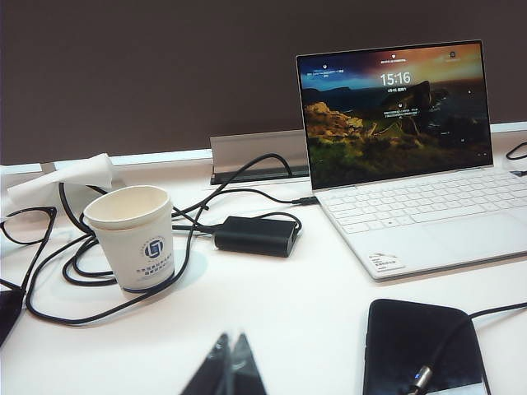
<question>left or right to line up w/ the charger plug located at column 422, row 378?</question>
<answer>Right.</answer>
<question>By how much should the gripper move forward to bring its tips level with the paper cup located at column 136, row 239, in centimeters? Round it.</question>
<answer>21 cm.</answer>
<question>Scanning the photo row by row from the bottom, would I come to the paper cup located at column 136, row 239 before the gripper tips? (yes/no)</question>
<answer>No.</answer>
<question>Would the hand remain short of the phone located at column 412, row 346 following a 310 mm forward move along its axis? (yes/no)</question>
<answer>No.</answer>
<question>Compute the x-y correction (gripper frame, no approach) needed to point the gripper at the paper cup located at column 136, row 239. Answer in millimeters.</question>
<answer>Left by 112 mm, down by 113 mm.</answer>
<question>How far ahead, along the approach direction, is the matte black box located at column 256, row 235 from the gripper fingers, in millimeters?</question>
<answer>287 mm.</answer>
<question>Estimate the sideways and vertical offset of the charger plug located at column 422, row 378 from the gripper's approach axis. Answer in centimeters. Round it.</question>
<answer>Right by 11 cm, down by 15 cm.</answer>
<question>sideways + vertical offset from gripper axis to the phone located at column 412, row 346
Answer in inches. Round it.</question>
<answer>Right by 5 in, down by 6 in.</answer>
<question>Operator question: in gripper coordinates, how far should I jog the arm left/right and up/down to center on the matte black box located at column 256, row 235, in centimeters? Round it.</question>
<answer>Left by 1 cm, down by 16 cm.</answer>
